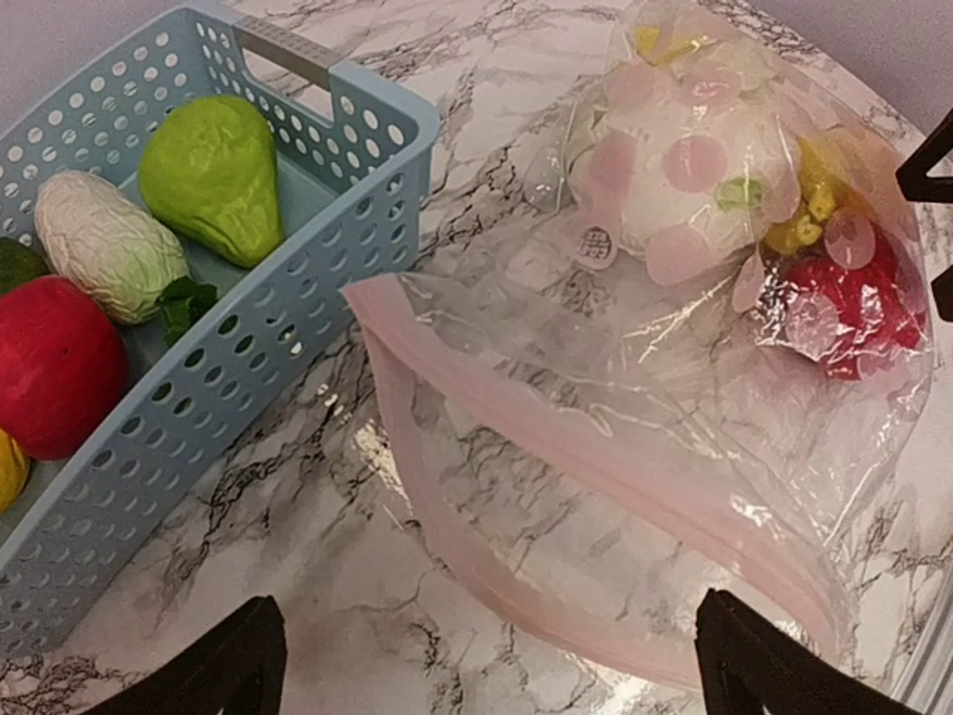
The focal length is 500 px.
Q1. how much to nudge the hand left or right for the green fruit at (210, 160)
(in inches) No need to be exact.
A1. Left: 5 in.

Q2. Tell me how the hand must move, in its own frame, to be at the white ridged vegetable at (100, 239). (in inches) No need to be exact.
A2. Left: 7 in; up: 3 in; forward: 5 in.

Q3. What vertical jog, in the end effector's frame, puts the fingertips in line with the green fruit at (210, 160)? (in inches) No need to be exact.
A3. Up: 4 in.

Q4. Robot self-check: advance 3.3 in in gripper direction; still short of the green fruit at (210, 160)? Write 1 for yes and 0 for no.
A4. 1

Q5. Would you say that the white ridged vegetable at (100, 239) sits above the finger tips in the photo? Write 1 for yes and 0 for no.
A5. 1.

